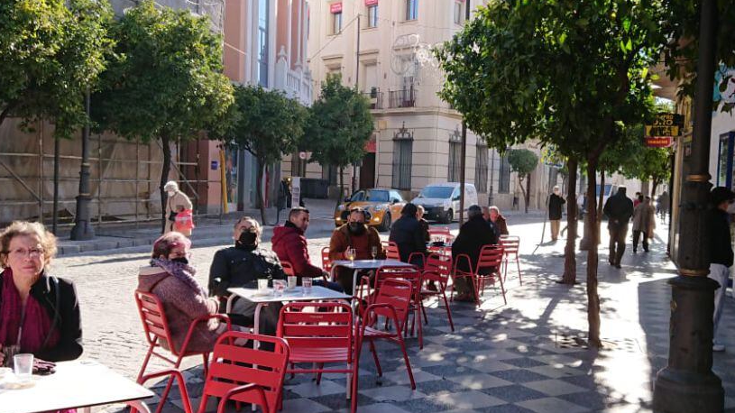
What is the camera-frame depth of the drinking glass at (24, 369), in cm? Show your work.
Opposite edges: (23, 353), (23, 381)
Physical size parallel to the image plane ~ 12.3 cm
Size in pixels = 381 - 353 = 28 px
Focal length ~ 770 px
Depth = focal length * physical size / size in pixels = 770 * 12.3 / 28 = 338.2 cm
